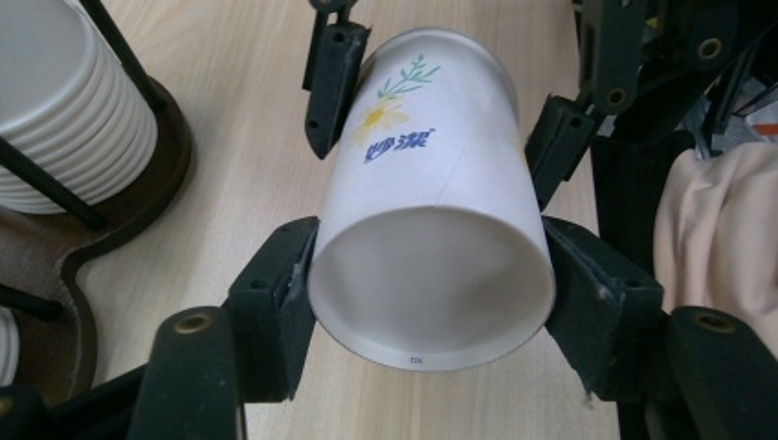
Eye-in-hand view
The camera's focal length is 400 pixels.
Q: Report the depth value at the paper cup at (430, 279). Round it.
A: 7cm
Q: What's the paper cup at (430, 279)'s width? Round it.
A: 4cm
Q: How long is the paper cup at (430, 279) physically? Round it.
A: 9cm
